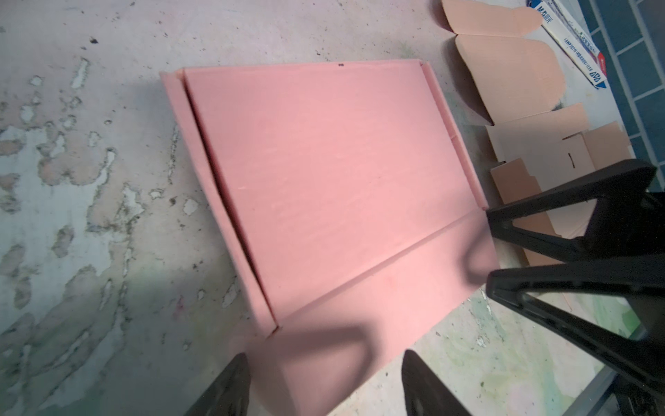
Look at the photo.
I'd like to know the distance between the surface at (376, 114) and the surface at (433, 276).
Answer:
~90 mm
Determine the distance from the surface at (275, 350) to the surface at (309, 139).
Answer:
That's roughly 86 mm.
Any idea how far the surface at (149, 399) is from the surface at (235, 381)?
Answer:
Around 59 mm, point to point.
